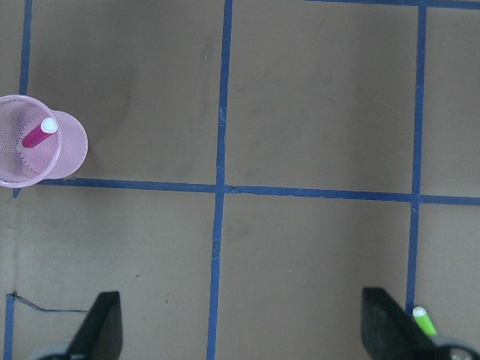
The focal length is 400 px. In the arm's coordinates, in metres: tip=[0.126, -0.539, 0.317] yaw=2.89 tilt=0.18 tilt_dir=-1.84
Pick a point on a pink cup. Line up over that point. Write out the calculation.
Pink cup: pixel (14, 166)
Going straight down, the gripper lands at: (220, 222)
Gap right in the picture ≈ -0.231 m
Gap up in the picture ≈ 0.070 m
Picture right, in the arm's axes = (cos(yaw), sin(yaw)) = (cos(2.89), sin(2.89)) = (-0.969, 0.249)
Picture up, in the arm's axes = (-sin(yaw), cos(yaw)) = (-0.249, -0.969)
Move = gap right · picture right + gap up · picture up = -0.231 · (-0.969, 0.249) + 0.070 · (-0.249, -0.969) = (0.206, -0.125) m
New position = tip + move = (0.126, -0.539) + (0.206, -0.125) = (0.332, -0.664) m
Length of the move = √(0.206² + (-0.125)²) = 0.241 m
Lined up before moving (within 0.02 m)? 0.241 ≥ 0.02, so no
